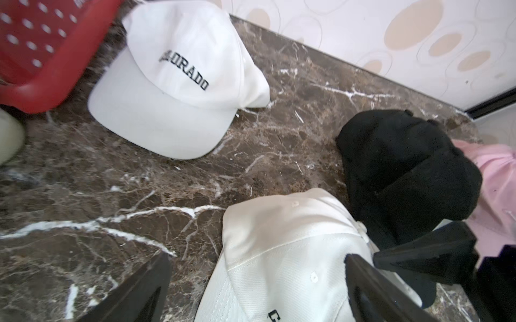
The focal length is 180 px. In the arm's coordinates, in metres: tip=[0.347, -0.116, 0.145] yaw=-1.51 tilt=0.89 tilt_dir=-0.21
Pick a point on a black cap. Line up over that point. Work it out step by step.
Black cap: at (414, 182)
Where the gripper would land: (218, 248)
Offset right in the image ≈ 0.229 m
Offset up in the image ≈ 0.071 m
Image right, in the arm's axes = (cos(yaw), sin(yaw)) = (cos(-1.51), sin(-1.51)) = (0.061, -0.998)
Image up, in the arm's axes = (-sin(yaw), cos(yaw)) = (0.998, 0.061)
Move = offset right * image right + offset up * image up = 0.229 * (0.061, -0.998) + 0.071 * (0.998, 0.061) = (0.085, -0.224) m
Goal = tip + move = (0.347, -0.116) + (0.085, -0.224) = (0.432, -0.340) m
Length of the move = sqrt(0.085^2 + (-0.224)^2) = 0.240 m
Already lined up (within 0.02 m)? 0.240 >= 0.02, so no
